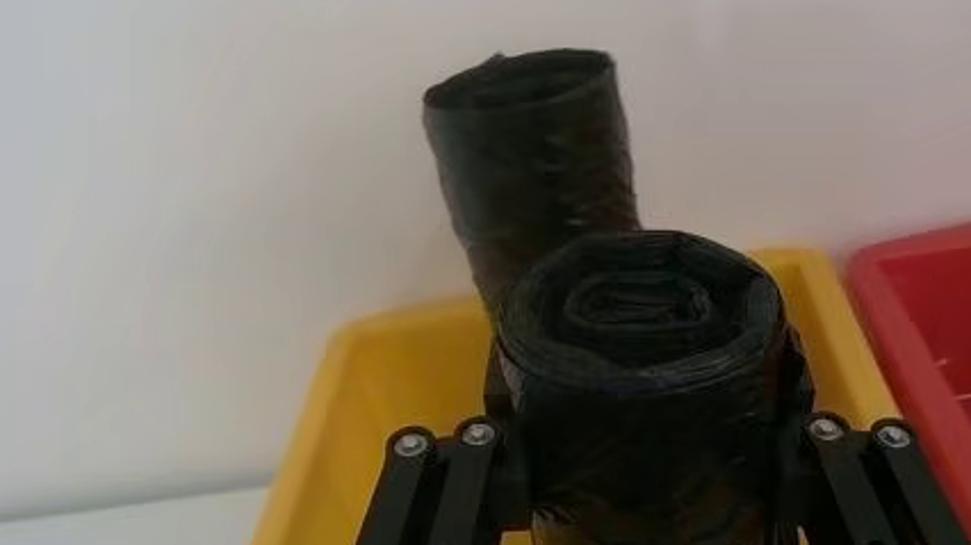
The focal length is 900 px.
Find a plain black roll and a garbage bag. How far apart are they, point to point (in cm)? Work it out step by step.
Plain black roll: at (539, 160), depth: about 22.2 cm
Garbage bag: at (630, 356), depth: about 15.9 cm
Offset in the image plane: about 4.9 cm
Depth offset = 22.2 - 15.9 = 6.3 cm
Straight-line distance = sqrt(offset in the image plane^2 + depth offset^2) = sqrt(4.9^2 + 6.3^2) = 8.0 cm
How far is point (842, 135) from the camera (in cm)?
31.8
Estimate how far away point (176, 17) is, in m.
0.296
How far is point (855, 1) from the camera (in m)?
0.289
